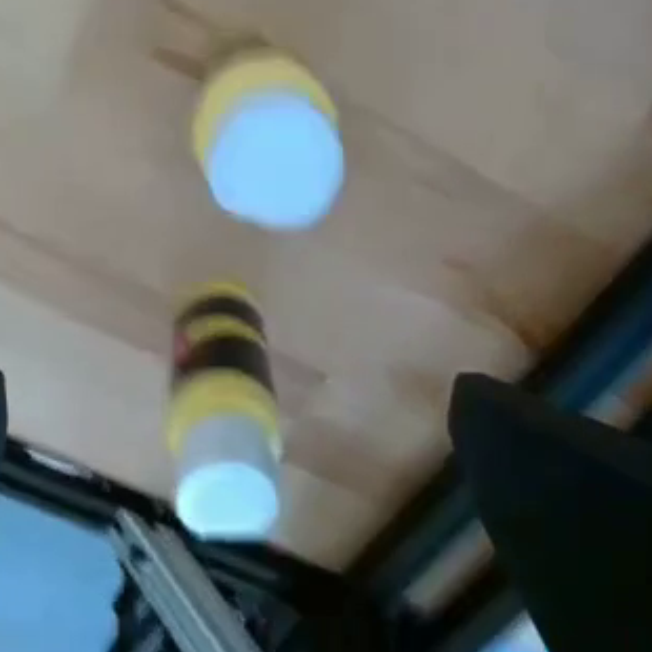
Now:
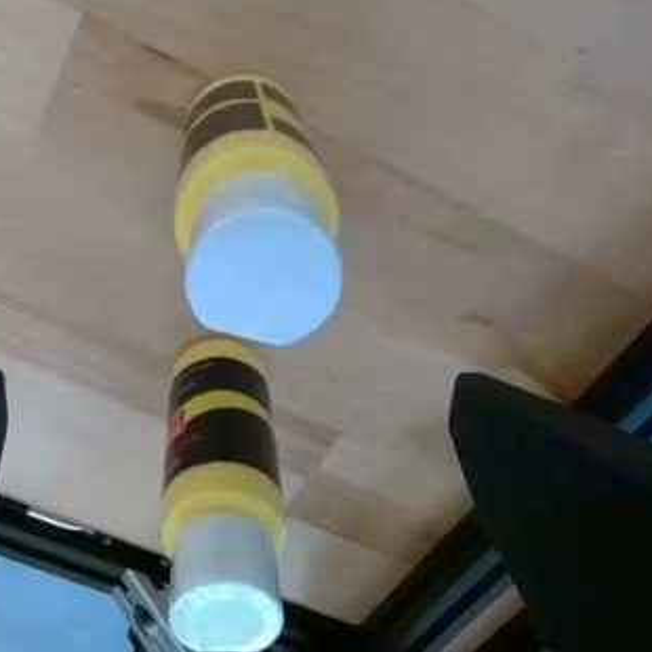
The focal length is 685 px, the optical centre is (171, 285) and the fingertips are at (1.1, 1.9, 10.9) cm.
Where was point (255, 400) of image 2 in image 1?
[255, 332]
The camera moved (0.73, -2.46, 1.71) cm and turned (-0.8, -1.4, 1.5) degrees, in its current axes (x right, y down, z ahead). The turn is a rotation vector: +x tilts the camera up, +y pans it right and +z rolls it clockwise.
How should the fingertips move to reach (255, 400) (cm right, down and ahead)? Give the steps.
Match in image 1: (255, 332)
Lens distortion: small
Corrected for the turn = (255, 332) rotated by (0.8, 1.4, -1.5) degrees = (273, 320)
Parallax in y = 320 − 400 = -80 px
Pixels from centre = 320 − 285 = 35 px
Depth = (focal length × move down − pixels from centre × move ahead) / parallax = (685 × (-2.46) − 35 × 1.71) / (-80) = (-1685.1 − 59.85) / (-80) = -1744.95 / (-80) = 21.8 cm
Right of the camera = (x − centre x) × depth / focal length = (255 − 171) × 21.8 / 685 = 2.7 cm
Down from the camera = (y − centre y) × depth / focal length = (400 − 285) × 21.8 / 685 = 3.7 cm
From the fingertips = (right, down, depth) − fingertips = (2.7, 3.7, 21.8) − (1.1, 1.9, 10.9) = (1.6, 1.8, 10.9) cm
Would the fingertips close on that exact spot? no
